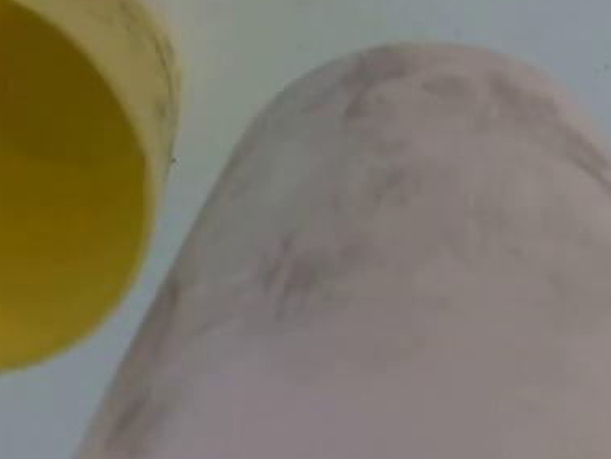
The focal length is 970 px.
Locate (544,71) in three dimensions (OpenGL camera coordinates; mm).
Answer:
(67, 45, -272)

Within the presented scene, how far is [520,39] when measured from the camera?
272 mm

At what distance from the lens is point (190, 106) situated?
28.5cm

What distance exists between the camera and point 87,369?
1.051 feet

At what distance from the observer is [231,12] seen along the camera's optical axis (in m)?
0.276

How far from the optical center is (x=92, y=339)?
1.038 ft

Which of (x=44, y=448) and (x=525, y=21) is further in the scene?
(x=44, y=448)

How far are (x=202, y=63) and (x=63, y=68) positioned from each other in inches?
1.55

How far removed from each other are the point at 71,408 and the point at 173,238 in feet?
0.240

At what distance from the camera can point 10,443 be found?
335 mm

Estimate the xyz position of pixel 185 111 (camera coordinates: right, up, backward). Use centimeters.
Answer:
(-3.6, 3.5, -28.5)

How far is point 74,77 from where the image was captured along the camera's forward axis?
0.900ft

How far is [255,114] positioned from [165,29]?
3.5 cm

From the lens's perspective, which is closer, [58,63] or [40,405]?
[58,63]

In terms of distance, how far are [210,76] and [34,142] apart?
5.4cm

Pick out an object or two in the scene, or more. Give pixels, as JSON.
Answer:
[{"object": "pale pink cup", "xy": [438, 312]}]

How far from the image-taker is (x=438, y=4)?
271mm
